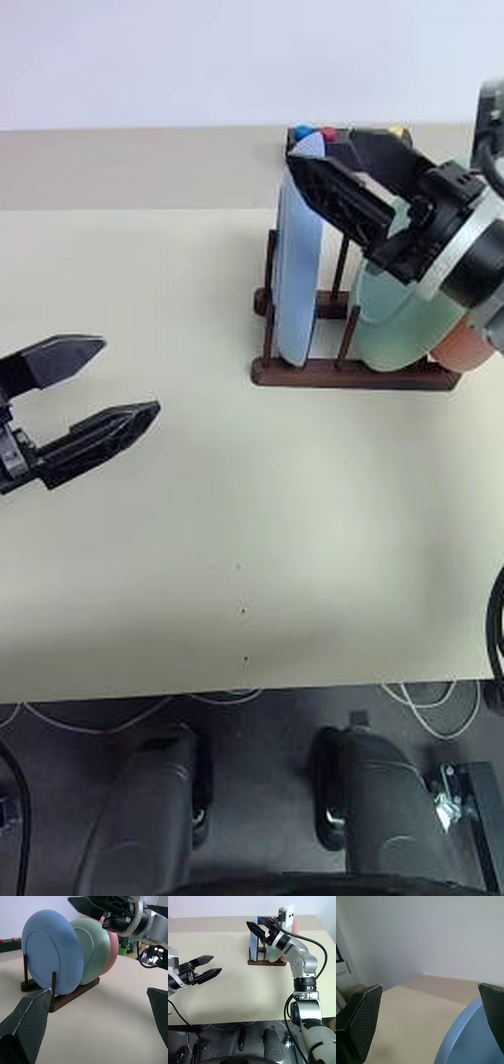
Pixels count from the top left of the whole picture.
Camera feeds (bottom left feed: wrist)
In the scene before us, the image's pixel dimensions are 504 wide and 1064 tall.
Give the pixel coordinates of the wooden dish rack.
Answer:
(72, 994)

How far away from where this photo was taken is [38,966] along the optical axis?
298 mm

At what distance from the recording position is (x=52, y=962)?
0.26m

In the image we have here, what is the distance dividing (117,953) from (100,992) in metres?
0.12

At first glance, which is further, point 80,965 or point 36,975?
point 36,975

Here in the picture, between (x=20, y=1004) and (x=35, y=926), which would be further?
(x=35, y=926)

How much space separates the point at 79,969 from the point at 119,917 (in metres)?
0.11

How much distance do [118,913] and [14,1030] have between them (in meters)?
0.23

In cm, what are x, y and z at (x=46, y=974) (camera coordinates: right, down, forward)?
(-7.7, -1.1, 28.7)

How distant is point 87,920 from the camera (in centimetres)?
33.4

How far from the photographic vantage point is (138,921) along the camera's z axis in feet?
0.76

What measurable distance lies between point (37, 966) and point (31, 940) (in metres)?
0.05

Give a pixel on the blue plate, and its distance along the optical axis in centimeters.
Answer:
(52, 952), 25.3 centimeters

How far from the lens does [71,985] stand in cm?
26.8

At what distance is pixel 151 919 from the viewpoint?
248 mm

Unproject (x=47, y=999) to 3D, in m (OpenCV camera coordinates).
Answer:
(-0.025, 0.013, 0.094)

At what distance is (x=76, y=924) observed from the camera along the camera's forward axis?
33.3 cm

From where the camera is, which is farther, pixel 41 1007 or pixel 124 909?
pixel 124 909

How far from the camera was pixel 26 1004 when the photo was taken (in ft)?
0.23
